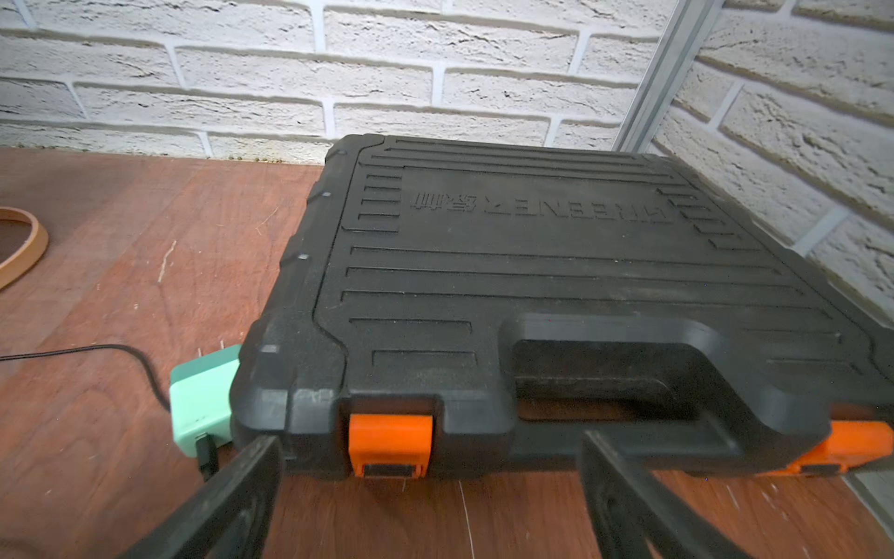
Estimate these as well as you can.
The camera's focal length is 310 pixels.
**tool tip to the black case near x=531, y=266, distance please
Measure in inches. Reply in plain English.**
About 4.8 inches straight-line.

**Figure out whether the green adapter lies left or right of the hand. Reply in plain English.**
I'm going with left.

**How far is the green adapter beyond where the jaws currently end, along the gripper axis (inches)? Reply in plain English.**
Something like 2.3 inches.

